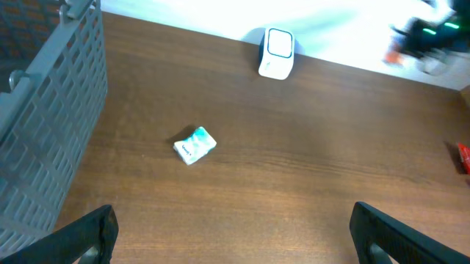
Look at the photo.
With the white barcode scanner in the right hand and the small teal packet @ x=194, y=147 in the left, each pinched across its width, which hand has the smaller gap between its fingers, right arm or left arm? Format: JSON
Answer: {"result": "left arm"}
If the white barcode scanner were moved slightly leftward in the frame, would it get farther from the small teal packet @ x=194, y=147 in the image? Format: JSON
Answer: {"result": "no"}
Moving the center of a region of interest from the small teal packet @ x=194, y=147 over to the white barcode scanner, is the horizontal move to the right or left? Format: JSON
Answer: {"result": "right"}
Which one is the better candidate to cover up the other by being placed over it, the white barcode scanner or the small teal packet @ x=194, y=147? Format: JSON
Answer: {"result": "the white barcode scanner"}
